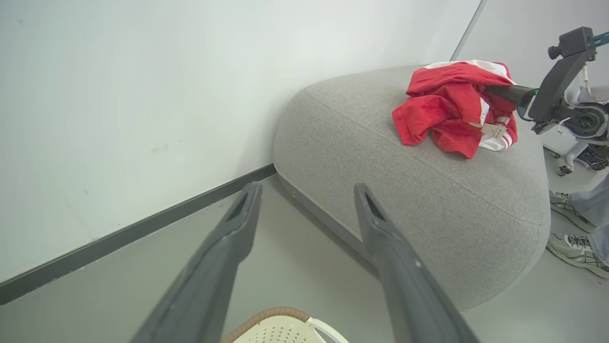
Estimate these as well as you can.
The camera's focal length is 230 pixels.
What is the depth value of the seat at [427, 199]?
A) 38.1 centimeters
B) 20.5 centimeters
A
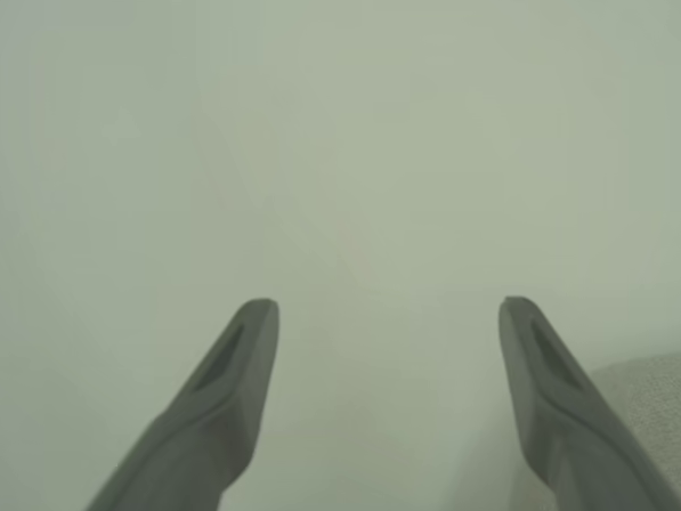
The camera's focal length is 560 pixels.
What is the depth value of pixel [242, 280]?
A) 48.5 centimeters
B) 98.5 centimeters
A
